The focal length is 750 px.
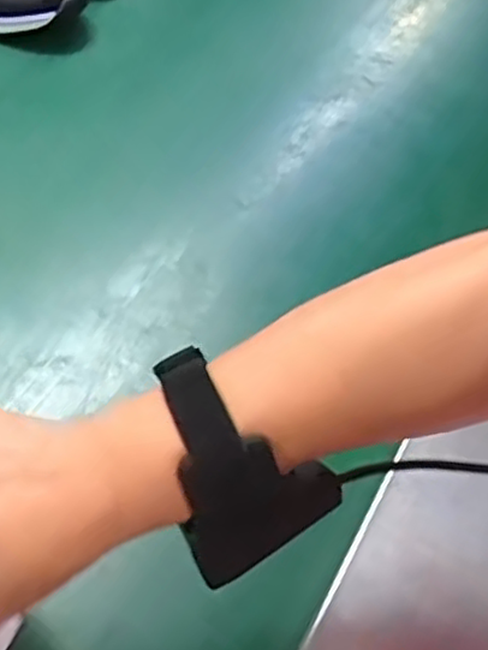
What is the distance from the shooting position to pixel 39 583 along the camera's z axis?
268 millimetres

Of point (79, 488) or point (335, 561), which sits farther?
point (335, 561)

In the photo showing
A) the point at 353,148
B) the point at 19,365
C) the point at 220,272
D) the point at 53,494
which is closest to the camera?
the point at 53,494

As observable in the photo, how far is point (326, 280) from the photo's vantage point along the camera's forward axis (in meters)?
0.563

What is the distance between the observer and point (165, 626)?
0.387 m

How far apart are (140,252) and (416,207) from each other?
247 millimetres

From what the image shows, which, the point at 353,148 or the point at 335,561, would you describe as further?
the point at 353,148

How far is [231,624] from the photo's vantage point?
15.27 inches

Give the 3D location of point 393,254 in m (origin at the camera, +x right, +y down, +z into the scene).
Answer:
(0.121, -0.057, 0.613)

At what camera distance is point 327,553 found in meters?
0.398

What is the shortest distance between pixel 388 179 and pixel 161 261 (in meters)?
0.222

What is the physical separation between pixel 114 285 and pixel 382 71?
38.0 centimetres

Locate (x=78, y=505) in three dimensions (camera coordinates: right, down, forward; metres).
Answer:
(-0.060, 0.065, 0.272)

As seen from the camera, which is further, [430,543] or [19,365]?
[19,365]

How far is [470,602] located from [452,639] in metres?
0.022

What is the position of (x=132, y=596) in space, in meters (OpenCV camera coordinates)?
(-0.058, 0.141, 0.389)

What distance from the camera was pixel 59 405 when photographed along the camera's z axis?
464mm

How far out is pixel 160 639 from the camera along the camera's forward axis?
0.386m

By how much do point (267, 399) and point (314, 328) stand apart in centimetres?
3.3

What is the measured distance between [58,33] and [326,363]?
564 millimetres

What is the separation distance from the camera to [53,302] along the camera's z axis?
51.4 cm

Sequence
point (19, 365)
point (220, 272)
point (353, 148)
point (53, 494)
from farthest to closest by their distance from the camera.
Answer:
point (353, 148) > point (220, 272) > point (19, 365) > point (53, 494)

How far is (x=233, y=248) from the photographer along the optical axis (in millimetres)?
557
